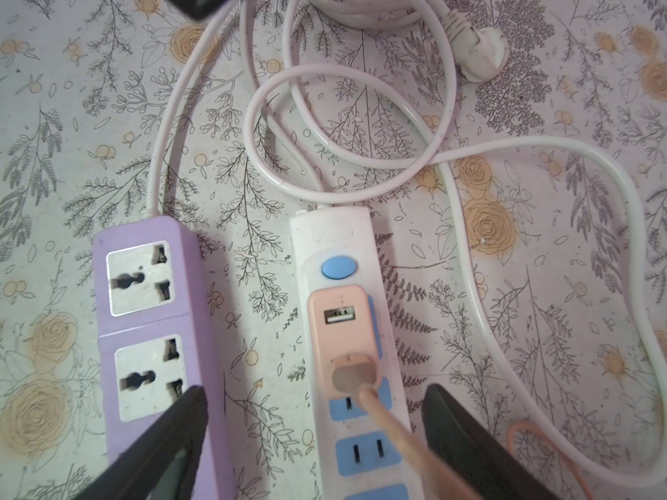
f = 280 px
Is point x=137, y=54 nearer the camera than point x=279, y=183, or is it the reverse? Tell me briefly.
Point x=279, y=183, it seems.

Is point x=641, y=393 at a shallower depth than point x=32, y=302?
No

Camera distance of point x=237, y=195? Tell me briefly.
About 19.6 centimeters.

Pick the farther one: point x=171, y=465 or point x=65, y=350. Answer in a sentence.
The more distant is point x=65, y=350.

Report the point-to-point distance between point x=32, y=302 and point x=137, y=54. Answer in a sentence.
The distance is about 18.4 centimeters.

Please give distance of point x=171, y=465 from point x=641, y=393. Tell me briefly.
Looks like 28.8 centimeters.

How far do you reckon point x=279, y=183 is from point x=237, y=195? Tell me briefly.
Somewhere around 4.0 centimeters.

